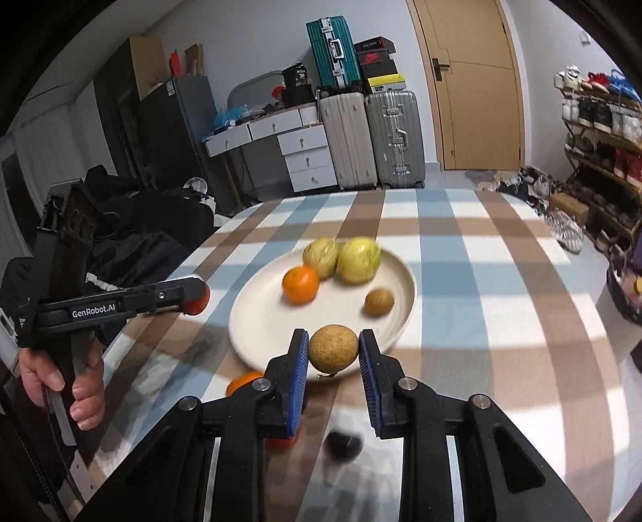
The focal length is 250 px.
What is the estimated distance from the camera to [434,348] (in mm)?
202

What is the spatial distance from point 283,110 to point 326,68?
44.4cm

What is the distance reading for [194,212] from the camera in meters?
0.751

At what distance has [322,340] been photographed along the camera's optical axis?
0.378 feet

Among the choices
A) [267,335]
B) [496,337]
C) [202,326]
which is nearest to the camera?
[496,337]

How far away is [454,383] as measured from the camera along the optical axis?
17.0cm

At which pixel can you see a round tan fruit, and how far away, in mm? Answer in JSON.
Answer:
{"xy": [333, 347], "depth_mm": 113}

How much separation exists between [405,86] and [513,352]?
184.2 centimetres

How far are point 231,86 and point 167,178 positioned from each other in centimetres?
106.8

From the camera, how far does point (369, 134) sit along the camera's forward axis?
1.477 m

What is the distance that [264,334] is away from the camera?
0.253m

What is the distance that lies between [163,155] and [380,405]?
2.539 m

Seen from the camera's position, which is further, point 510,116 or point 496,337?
point 510,116

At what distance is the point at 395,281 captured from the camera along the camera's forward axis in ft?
0.876

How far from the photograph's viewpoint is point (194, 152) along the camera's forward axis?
1.631 m

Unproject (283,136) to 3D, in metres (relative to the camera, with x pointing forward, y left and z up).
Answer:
(1.555, 0.362, 1.032)

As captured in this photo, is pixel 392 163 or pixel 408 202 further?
pixel 392 163

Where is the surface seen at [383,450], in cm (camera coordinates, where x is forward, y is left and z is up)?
(14.3, -3.6, -12.3)
